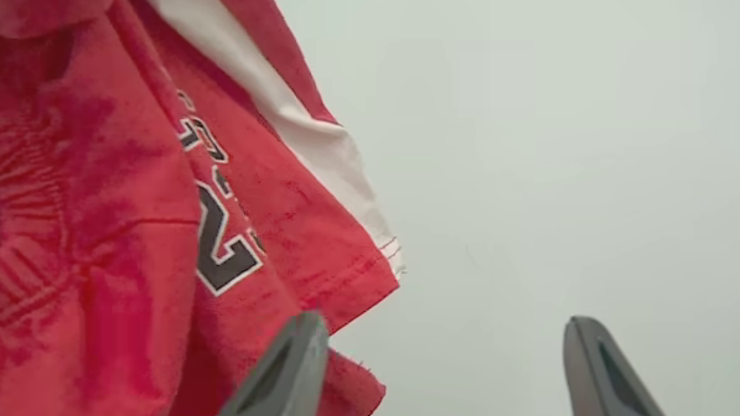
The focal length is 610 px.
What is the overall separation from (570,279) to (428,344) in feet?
0.682

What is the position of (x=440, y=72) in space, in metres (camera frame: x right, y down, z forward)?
(0.074, -0.141, 0.657)

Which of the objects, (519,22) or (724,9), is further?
(519,22)

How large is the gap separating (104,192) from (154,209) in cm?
1.2

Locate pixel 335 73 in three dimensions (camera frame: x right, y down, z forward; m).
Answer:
(-0.038, -0.147, 0.710)

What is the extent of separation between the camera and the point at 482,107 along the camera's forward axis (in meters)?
0.645

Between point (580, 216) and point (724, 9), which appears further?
point (580, 216)

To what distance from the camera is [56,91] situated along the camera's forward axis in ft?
0.528

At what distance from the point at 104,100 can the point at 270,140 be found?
5.1cm

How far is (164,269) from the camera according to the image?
0.518 feet

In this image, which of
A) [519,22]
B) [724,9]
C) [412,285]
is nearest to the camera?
[724,9]

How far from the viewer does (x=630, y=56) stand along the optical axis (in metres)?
0.567

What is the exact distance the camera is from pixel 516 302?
2.245 ft

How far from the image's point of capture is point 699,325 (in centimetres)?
59.5

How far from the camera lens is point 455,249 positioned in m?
0.701

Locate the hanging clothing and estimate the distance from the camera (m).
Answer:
[32,235], 0.153 m

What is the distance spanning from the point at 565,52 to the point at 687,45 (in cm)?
11.2

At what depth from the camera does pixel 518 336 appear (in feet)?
2.278
